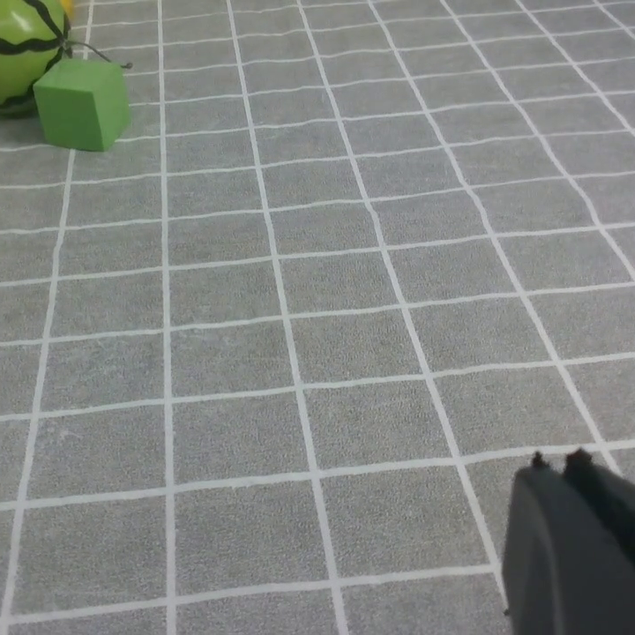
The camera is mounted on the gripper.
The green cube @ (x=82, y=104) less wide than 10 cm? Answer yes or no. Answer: yes
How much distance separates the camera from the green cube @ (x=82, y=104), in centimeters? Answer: 40.7
